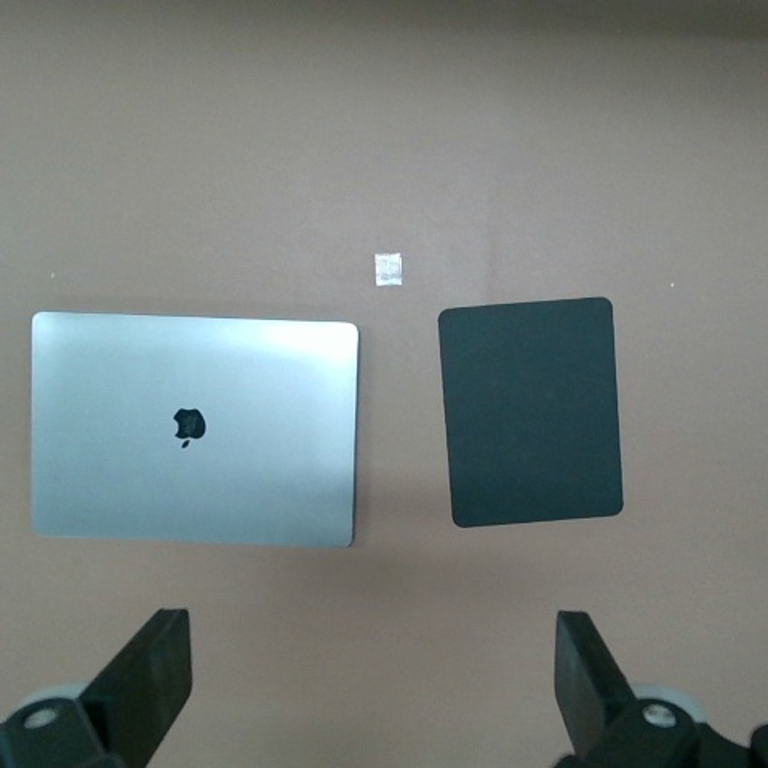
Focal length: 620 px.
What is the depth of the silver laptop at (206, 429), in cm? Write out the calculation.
Real size ≈ 30.1 cm
Edge pixels: (32, 423), (353, 435)
Size in pixels = sqrt((353 - 32)^2 + (435 - 423)^2) = 321 px
Depth = focal length * real size / size in pixels = 620 * 30.1 / 321 = 58.1 cm
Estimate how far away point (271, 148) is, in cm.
57.0
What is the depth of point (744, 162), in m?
0.57
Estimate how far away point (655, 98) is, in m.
0.57
